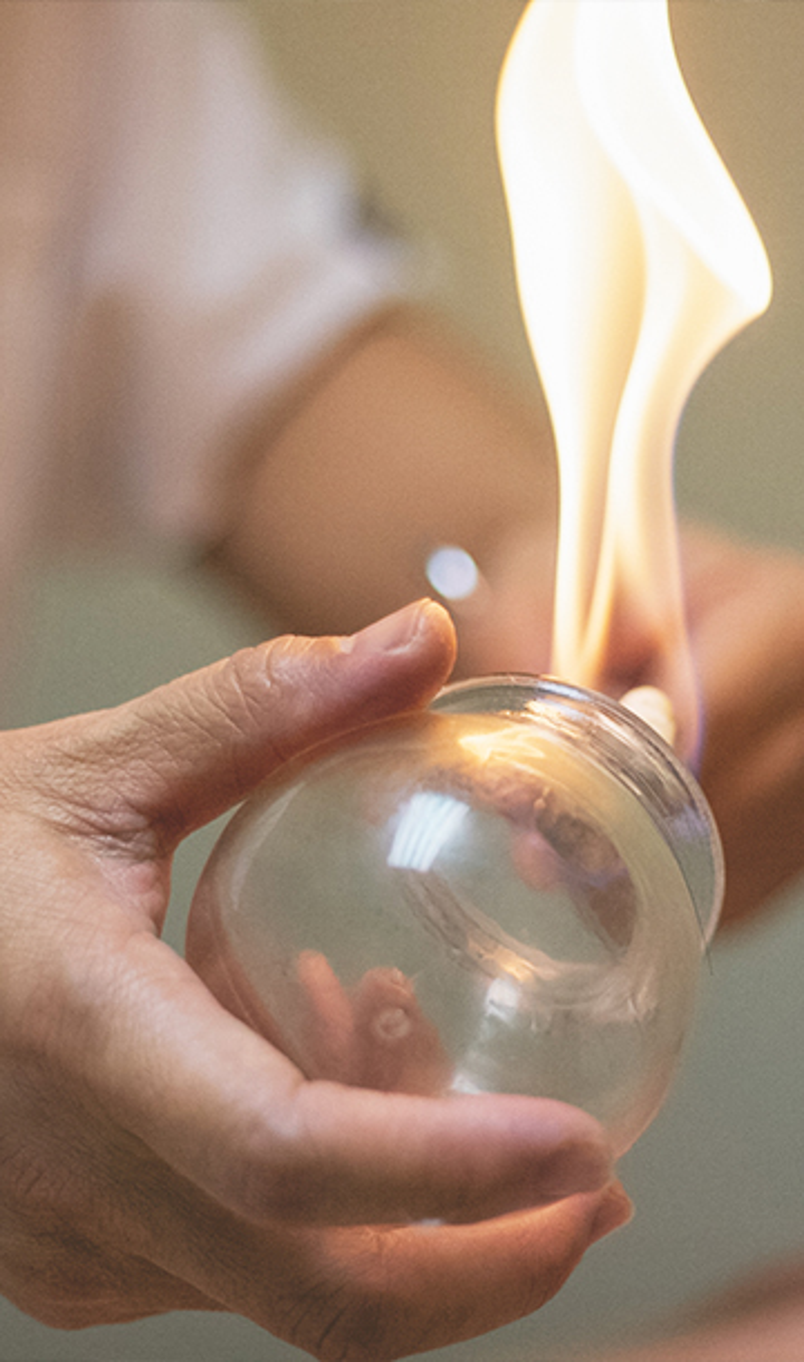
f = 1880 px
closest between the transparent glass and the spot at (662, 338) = transparent glass
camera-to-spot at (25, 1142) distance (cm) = 28.8
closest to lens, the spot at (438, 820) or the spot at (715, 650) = spot at (438, 820)
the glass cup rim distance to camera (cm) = 27.2
